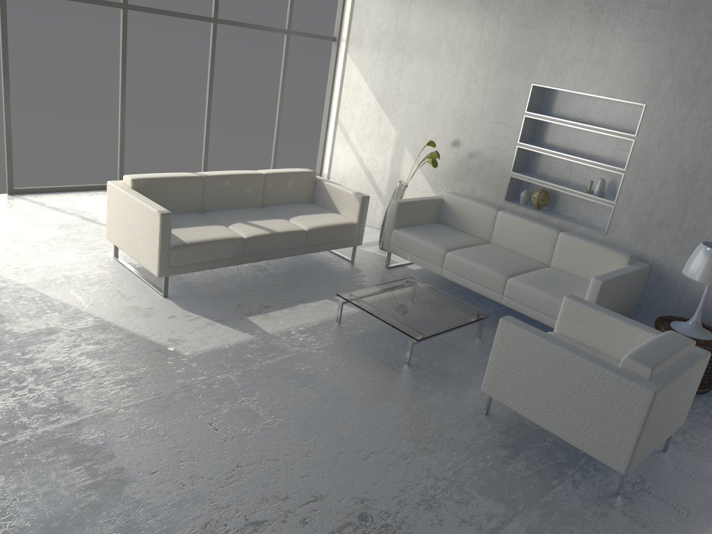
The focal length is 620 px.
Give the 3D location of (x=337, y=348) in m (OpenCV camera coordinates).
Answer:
(-0.11, 0.50, 3.81)

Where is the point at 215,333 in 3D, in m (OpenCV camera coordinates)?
(-0.85, 0.40, 3.75)

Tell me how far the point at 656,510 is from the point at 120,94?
5569 millimetres

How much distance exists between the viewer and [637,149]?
4.47 metres

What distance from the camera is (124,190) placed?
422 cm

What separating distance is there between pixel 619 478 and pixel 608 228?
88.3 inches

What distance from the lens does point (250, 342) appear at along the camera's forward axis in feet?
12.2

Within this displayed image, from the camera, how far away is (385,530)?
2.45 metres

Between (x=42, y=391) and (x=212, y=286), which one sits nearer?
(x=42, y=391)

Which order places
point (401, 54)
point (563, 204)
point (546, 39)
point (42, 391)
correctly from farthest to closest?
point (401, 54) → point (563, 204) → point (546, 39) → point (42, 391)

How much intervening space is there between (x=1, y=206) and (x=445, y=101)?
3.98 metres

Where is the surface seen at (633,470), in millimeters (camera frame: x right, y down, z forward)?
(1387, 1018, 3086)

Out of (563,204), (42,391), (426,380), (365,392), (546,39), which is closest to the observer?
(42,391)

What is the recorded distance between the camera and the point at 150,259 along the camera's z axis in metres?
4.04

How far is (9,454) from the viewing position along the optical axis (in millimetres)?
2523

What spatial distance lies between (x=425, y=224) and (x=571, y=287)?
57.6 inches

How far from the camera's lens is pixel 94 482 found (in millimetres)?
2451

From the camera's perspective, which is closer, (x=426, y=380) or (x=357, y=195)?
(x=426, y=380)

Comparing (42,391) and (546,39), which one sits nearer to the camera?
(42,391)

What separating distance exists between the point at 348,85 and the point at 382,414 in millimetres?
4213

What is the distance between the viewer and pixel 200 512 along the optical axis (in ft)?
7.83

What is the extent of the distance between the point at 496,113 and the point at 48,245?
3741 millimetres

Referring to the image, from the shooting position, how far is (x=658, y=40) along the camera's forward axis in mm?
4269
